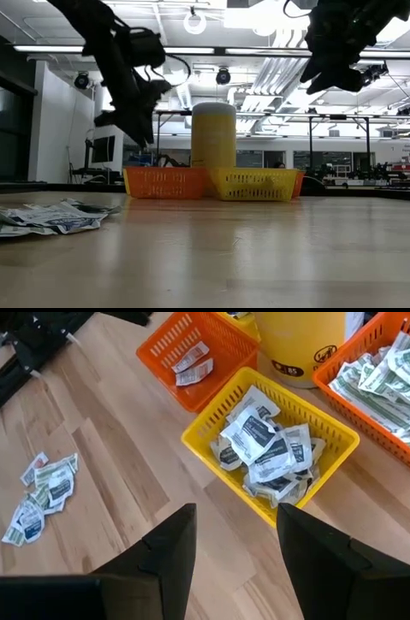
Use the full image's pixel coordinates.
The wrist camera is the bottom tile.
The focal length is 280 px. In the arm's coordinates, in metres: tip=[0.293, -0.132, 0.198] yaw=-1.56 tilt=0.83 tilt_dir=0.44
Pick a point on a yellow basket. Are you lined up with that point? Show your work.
Yellow basket: pixel (337, 440)
Going straight down, the gripper lands at: (306, 553)
Error right in the image ≈ 0.046 m
Error up in the image ≈ 0.104 m
Image right, in the arm's axes = (cos(yaw), sin(yaw)) = (cos(-1.56), sin(-1.56)) = (0.011, -1.000)
Image up, in the arm's axes = (-sin(yaw), cos(yaw)) = (1.000, 0.011)
Move = error right * image right + error up * image up = 0.046 * (0.011, -1.000) + 0.104 * (1.000, 0.011) = (0.105, -0.045) m
New position = tip + move = (0.293, -0.132) + (0.105, -0.045) = (0.398, -0.177) m
Length of the move = sqrt(0.105^2 + (-0.045)^2) = 0.114 m
Lined up (within 0.02 m)? 0.114 >= 0.02, so no
